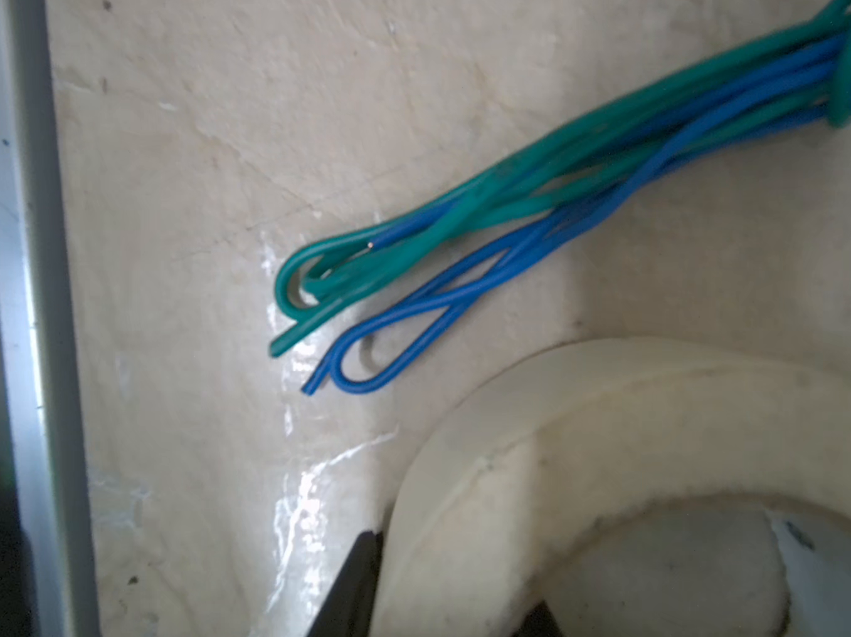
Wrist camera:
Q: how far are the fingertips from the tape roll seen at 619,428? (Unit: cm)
5.7
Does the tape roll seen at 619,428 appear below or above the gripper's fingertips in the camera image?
above
